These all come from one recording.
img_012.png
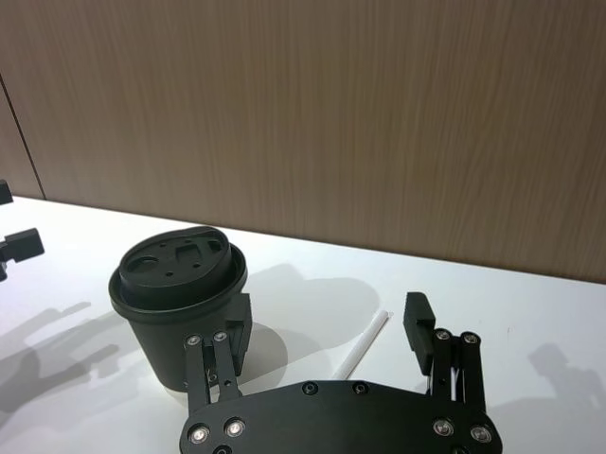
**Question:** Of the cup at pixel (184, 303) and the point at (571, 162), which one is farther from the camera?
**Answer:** the point at (571, 162)

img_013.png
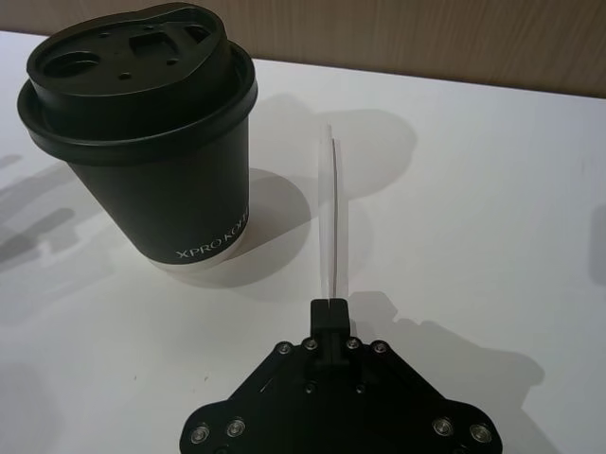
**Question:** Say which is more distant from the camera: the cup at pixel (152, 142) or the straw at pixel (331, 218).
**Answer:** the straw

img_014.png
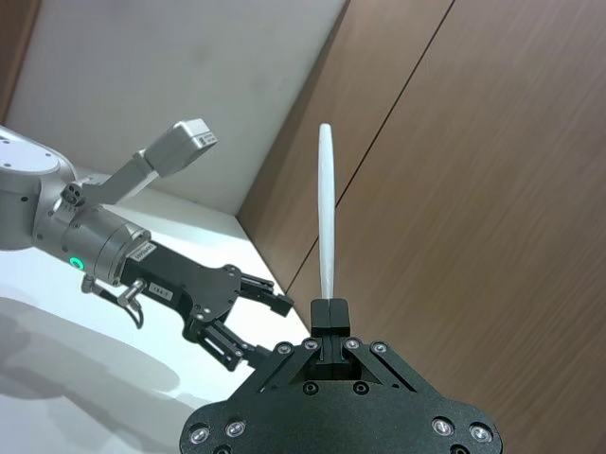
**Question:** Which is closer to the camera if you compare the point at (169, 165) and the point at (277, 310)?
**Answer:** the point at (169, 165)

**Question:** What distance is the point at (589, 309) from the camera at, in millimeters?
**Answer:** 349 mm

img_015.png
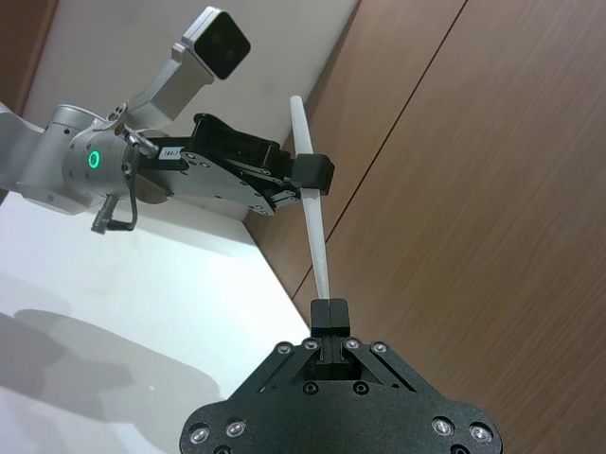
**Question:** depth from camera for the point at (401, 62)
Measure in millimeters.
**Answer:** 659 mm

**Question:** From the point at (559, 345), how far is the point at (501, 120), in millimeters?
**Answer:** 277 mm

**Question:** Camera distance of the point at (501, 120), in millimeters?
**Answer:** 474 mm

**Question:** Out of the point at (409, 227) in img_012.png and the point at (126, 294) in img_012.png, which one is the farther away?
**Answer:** the point at (409, 227) in img_012.png

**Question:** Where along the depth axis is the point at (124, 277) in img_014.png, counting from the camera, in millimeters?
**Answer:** 321 mm

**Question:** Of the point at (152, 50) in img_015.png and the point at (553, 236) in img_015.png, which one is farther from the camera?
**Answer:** the point at (152, 50) in img_015.png

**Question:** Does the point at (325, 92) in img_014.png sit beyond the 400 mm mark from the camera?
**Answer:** yep

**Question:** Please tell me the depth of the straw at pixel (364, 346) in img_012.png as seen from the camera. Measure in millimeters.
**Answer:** 316 mm

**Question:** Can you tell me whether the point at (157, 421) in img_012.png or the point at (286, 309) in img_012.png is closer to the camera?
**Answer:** the point at (157, 421) in img_012.png

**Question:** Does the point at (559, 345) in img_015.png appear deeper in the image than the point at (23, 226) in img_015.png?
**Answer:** nope

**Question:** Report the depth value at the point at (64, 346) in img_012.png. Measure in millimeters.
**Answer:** 320 mm

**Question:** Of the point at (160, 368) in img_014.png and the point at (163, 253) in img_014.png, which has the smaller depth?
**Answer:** the point at (163, 253) in img_014.png

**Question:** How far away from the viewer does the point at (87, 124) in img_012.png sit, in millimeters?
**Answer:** 502 mm

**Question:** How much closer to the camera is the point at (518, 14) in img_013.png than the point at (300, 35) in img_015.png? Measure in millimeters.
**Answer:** 557 mm

